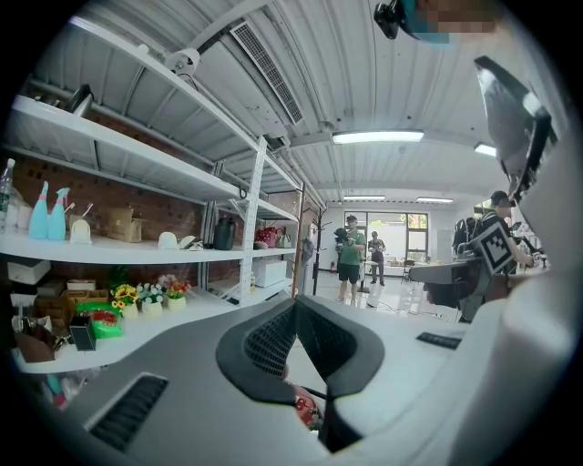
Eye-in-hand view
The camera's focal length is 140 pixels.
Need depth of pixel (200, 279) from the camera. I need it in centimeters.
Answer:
about 116.3 centimeters
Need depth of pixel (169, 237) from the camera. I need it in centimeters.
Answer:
about 59.0 centimeters
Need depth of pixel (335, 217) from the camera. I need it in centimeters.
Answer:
about 530.7 centimeters
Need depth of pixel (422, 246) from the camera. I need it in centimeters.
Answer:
about 446.2 centimeters
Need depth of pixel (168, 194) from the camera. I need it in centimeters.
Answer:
about 85.9 centimeters
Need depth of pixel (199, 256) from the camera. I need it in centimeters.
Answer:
about 62.4 centimeters
